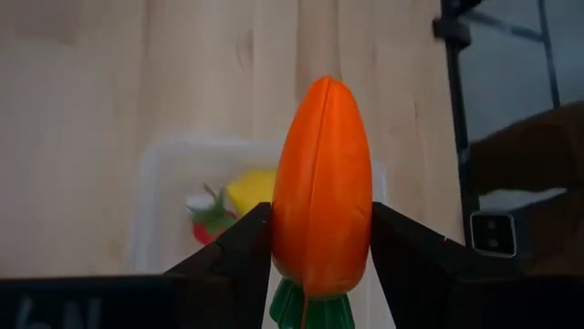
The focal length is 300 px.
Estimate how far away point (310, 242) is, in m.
0.09
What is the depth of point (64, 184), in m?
0.21
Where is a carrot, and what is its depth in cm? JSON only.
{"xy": [321, 219], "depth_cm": 9.1}
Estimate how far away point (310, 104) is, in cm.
10.1
